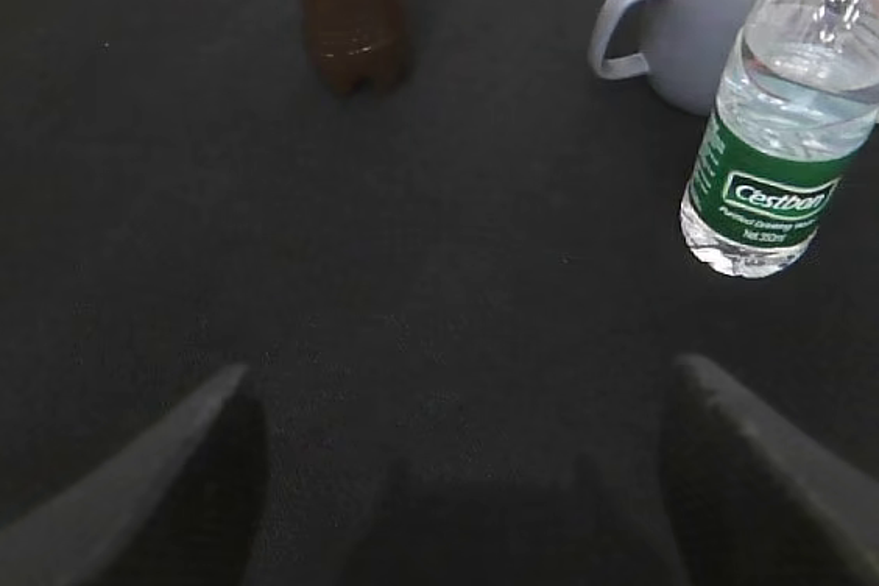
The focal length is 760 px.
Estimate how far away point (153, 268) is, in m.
0.349
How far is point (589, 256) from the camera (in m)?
0.352
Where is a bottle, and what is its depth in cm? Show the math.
Position in the image: (815, 56)
Edges: (732, 54), (876, 117)
Apparent size = √((876 − 732)² + (117 − 54)²) = 157 px
Physical size ≈ 5.6 cm
Distance from the camera = focal length × physical size ÷ apparent size = 760 × 5.6 ÷ 157 = 27.1 cm
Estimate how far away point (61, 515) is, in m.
0.079
